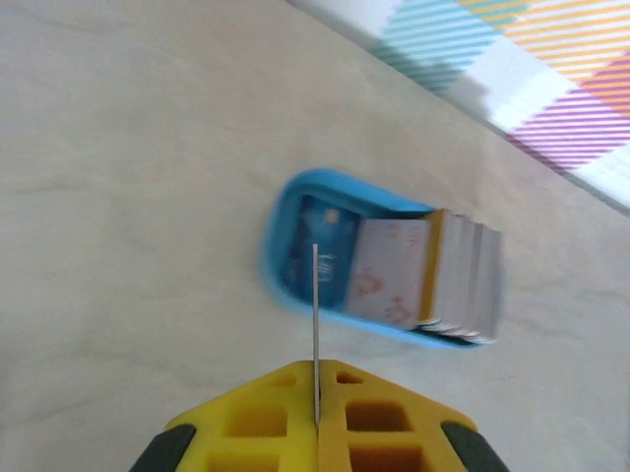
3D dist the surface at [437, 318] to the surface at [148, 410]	197 millimeters.
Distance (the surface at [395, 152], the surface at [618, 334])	298 millimeters.
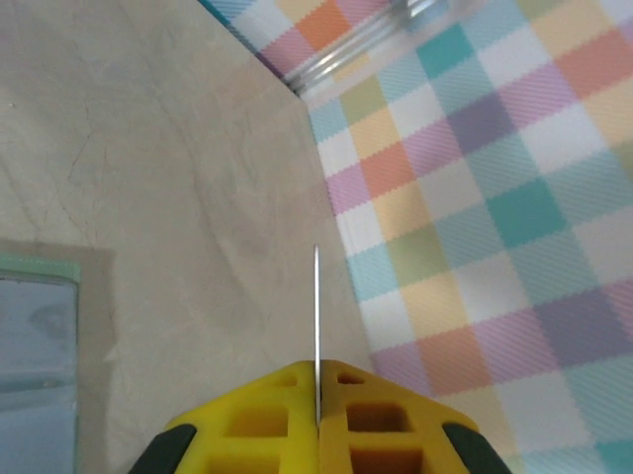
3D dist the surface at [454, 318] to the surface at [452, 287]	48 millimeters.
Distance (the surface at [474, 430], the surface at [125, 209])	337 millimeters.
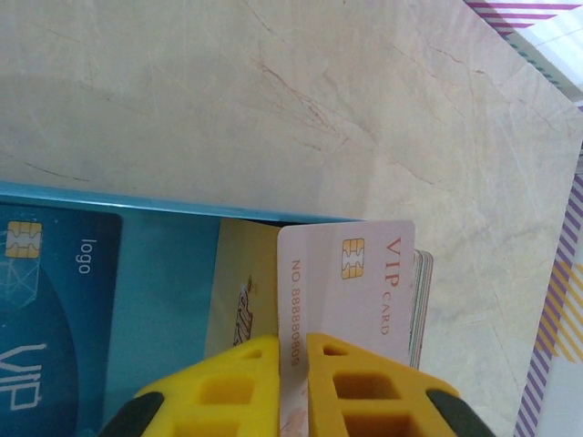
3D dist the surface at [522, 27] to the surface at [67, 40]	267 millimeters.
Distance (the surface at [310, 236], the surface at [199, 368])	39 millimeters.
